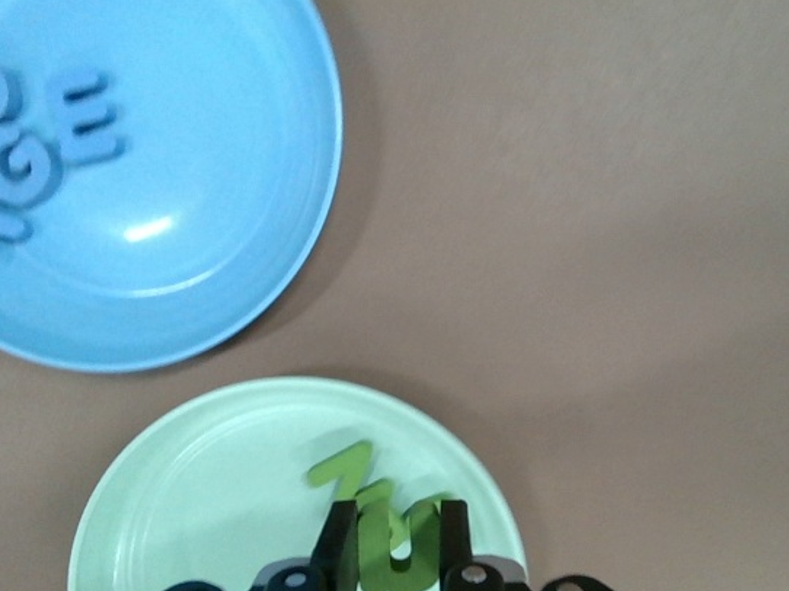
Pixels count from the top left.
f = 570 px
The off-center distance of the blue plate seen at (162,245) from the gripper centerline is 112 mm to the left.
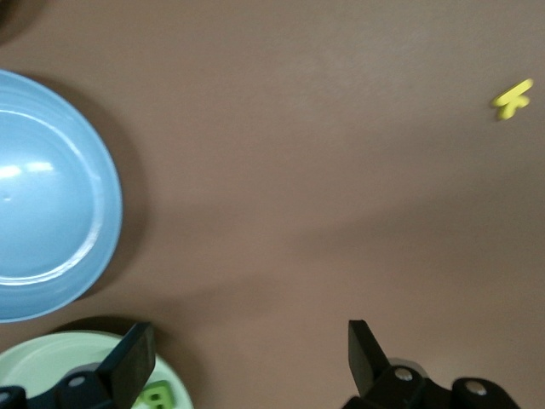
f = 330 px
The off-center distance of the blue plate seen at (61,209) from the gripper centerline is 169 mm to the left.
